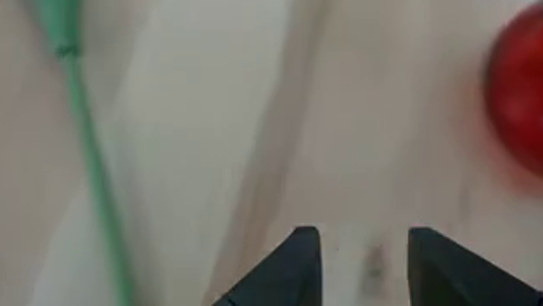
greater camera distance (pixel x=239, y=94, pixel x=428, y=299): Pixel x=239, y=94.
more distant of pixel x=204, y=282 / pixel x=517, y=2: Pixel x=517, y=2.
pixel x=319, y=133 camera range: 7.2in.
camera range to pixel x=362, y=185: 7.1in.
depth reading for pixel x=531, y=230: 7.5in.
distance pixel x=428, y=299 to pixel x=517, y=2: 6.9in.
